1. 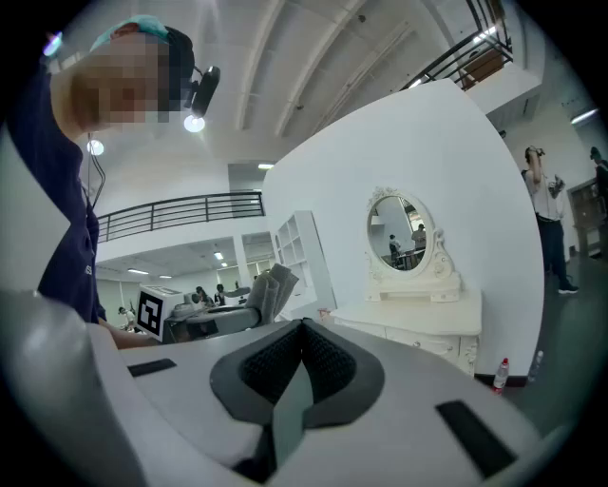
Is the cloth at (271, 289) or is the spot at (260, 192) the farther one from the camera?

The spot at (260, 192)

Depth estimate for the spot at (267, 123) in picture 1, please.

12.1 ft

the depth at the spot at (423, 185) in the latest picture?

2.3 ft

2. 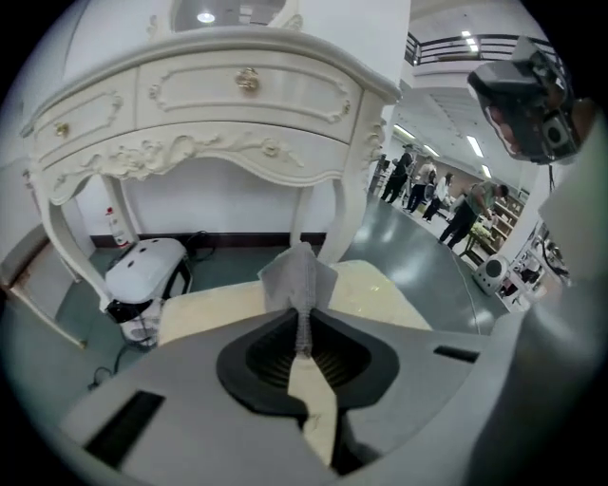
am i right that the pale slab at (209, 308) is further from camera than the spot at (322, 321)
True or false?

True

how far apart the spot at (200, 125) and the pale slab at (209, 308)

0.9 ft

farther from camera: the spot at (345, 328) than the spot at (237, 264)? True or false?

False

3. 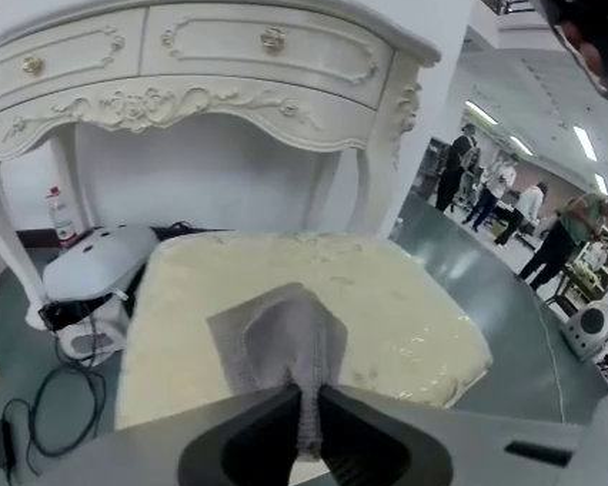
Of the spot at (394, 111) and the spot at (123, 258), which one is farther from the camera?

The spot at (123, 258)

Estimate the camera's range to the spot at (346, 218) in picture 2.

1.1 ft

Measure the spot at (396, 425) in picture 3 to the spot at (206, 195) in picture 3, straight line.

2.8 ft

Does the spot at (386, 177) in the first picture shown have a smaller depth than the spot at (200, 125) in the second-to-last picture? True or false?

False

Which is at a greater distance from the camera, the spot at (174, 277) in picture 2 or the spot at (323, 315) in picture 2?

The spot at (174, 277) in picture 2

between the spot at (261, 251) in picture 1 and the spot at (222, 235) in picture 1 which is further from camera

The spot at (261, 251) in picture 1

